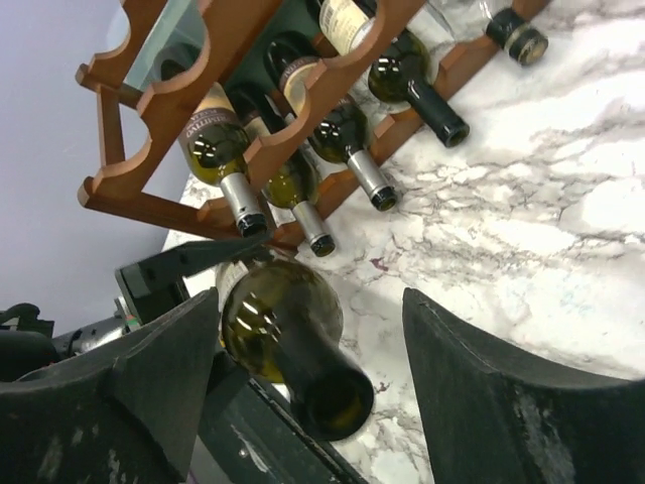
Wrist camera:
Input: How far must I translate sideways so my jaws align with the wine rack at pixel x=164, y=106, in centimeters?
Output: left: 12.4
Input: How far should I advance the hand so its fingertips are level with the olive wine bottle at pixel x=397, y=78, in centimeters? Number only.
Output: 32.3
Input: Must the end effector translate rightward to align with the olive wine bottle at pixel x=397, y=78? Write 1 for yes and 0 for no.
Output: 1
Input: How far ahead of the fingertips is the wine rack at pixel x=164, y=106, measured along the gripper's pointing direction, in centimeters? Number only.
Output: 21.1
